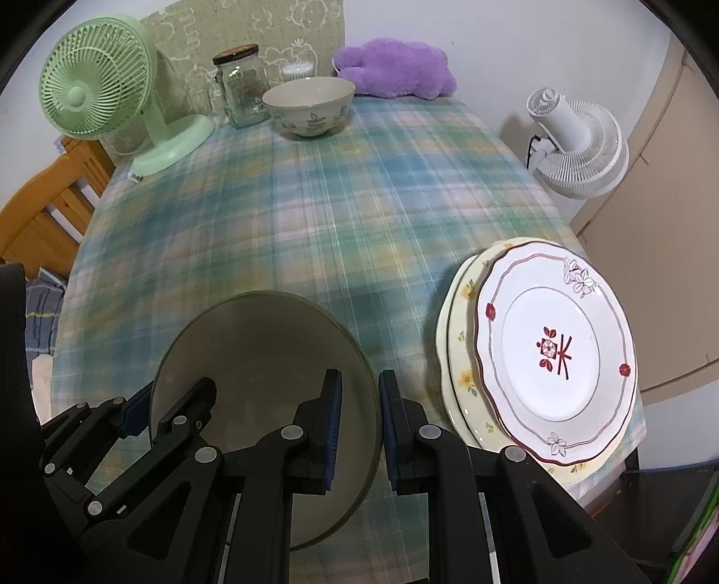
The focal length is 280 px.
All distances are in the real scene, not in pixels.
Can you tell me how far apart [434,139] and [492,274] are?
0.27 metres

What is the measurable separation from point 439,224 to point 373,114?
0.25 m

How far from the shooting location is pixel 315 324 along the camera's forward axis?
0.13 meters

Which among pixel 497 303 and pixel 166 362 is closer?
pixel 166 362

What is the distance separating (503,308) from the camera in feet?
0.59

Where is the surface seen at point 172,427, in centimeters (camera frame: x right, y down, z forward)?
(-8.3, 5.8, 9.2)

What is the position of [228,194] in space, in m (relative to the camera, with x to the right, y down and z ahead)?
(-0.155, -0.118, 0.293)

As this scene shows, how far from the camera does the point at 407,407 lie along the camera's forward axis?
8.9 centimetres

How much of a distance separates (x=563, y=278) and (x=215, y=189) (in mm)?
391

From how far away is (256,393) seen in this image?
146 mm

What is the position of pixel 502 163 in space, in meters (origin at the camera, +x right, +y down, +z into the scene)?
(0.203, -0.187, 0.331)

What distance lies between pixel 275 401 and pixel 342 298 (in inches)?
4.19

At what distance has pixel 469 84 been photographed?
18.94 inches

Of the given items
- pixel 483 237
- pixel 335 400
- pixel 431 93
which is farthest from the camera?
pixel 431 93

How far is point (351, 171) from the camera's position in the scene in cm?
30.6

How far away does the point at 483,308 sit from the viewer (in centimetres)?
17.0

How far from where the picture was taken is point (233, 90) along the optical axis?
30.4 cm

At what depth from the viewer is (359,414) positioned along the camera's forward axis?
109mm

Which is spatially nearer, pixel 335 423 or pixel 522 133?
pixel 335 423

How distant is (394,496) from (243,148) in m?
0.44

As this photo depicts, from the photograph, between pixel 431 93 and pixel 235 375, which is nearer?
pixel 235 375

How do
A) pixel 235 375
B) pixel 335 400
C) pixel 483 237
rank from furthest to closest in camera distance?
pixel 483 237 → pixel 235 375 → pixel 335 400

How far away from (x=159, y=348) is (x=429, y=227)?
284 millimetres
